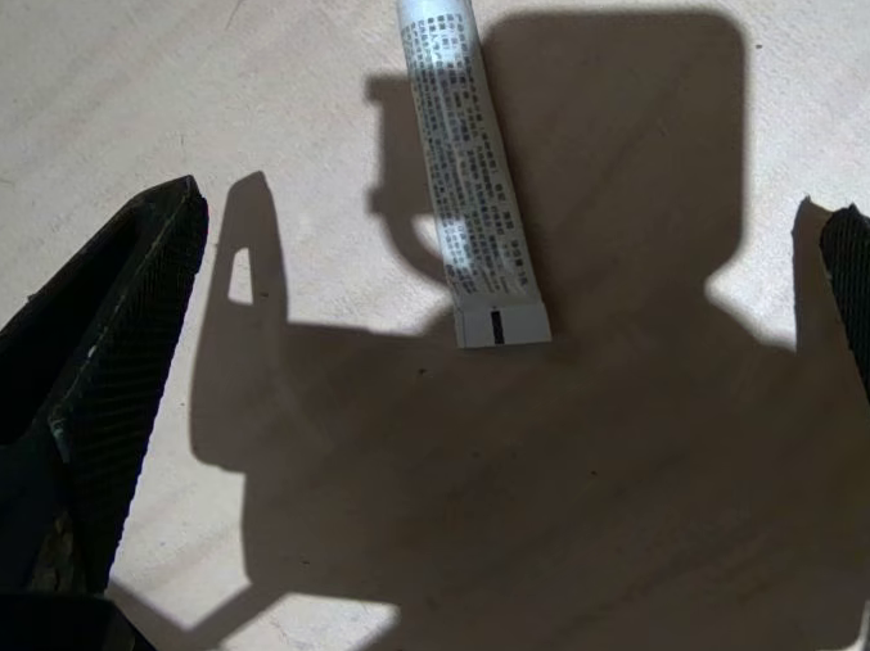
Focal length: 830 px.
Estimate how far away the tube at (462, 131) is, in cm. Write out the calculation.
Physical span ≈ 1.3 cm
Opposite edges: (423, 139), (497, 125)
Span in the image = √((497 - 423)² + (139 - 125)²) = 75 px
Depth = focal length × physical span / span in the image = 830 × 1.3 / 75 = 14.4 cm
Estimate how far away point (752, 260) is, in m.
0.143
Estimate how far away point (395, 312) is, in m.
0.153
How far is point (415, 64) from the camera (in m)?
0.145
